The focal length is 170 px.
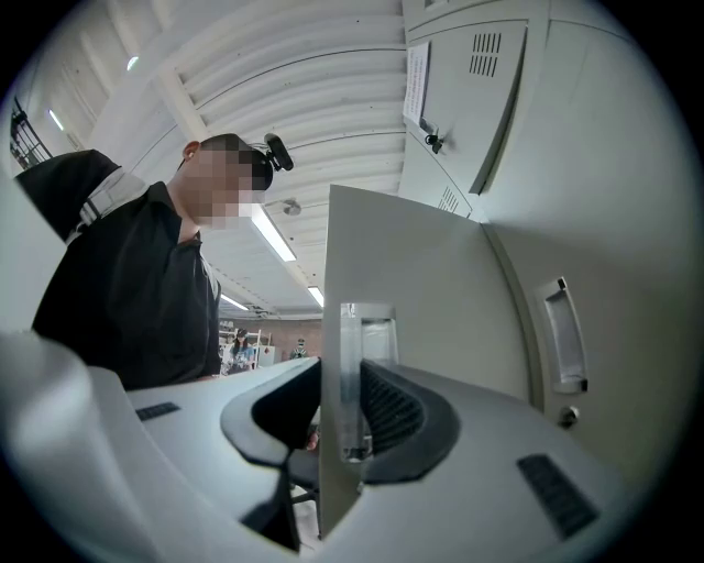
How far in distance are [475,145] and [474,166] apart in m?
0.033

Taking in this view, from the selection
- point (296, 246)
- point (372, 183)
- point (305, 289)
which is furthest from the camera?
point (305, 289)

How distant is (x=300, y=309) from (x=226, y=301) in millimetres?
2478

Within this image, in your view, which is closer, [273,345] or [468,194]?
[468,194]

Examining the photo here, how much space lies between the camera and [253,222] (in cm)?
170.5

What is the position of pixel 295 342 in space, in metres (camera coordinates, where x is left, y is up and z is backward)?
(1.630, -2.005, -5.002)

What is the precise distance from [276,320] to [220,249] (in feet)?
11.446

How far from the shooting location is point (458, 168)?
0.754ft

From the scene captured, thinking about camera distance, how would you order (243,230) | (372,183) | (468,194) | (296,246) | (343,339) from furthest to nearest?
(296,246)
(243,230)
(372,183)
(468,194)
(343,339)

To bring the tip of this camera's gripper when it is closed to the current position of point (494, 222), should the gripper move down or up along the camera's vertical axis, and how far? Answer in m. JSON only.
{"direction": "up", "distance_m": 0.134}

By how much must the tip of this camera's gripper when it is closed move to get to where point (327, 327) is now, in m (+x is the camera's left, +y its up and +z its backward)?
(0.006, 0.021, -0.003)

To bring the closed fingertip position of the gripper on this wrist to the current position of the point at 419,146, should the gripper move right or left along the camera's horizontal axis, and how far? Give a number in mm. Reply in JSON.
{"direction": "right", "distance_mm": 218}

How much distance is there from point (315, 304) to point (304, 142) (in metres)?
4.212

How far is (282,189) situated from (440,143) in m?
1.941

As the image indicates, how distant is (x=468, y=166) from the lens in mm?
201

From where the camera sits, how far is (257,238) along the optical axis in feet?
8.015

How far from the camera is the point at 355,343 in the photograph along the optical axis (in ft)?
0.347

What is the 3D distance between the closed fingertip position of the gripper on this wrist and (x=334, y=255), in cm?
7.4

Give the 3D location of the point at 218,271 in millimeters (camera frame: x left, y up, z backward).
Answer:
(2887, 195, -3218)

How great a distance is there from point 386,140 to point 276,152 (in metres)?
1.556

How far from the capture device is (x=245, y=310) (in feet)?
17.027

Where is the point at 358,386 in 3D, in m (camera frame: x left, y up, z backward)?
(-0.008, -0.070, -0.099)

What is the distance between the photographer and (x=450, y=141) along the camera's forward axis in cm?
22.4

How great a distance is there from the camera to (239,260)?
2.941 metres

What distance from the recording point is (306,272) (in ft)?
11.382

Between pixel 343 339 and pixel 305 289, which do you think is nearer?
pixel 343 339

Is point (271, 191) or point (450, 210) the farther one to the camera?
point (271, 191)
